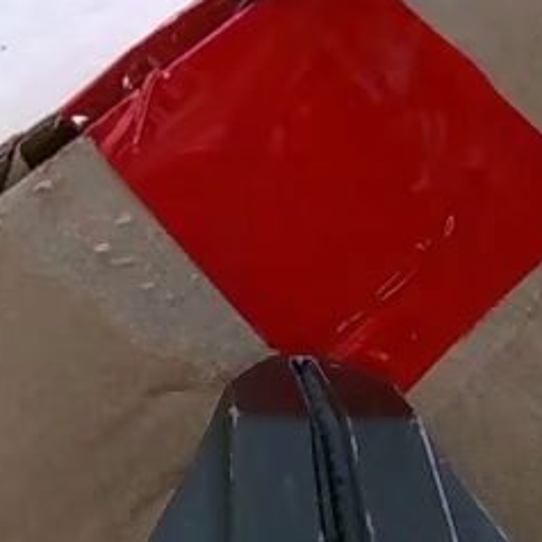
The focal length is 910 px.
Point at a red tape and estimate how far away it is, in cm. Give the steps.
Position in the image: (342, 167)
Edge pixels: (215, 35), (482, 316)
Size in pixels = √((482 − 215)² + (316 − 35)²) = 388 px
True size ≈ 5.0 cm
Distance = focal length × true size ÷ size in pixels = 910 × 5.0 ÷ 388 = 11.7 cm
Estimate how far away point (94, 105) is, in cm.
11.5
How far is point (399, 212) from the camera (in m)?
0.112
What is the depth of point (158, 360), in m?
0.103
